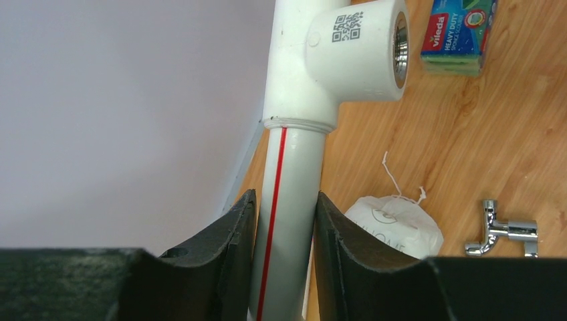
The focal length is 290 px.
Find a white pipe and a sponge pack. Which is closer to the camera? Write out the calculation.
White pipe: pixel (329, 69), depth ≈ 11.2 cm
Sponge pack: pixel (453, 49), depth ≈ 38.3 cm
Compare the depths: 11.2 < 38.3
Closer: white pipe
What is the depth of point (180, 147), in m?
0.532
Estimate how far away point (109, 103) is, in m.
0.413
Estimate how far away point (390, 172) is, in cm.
47.4
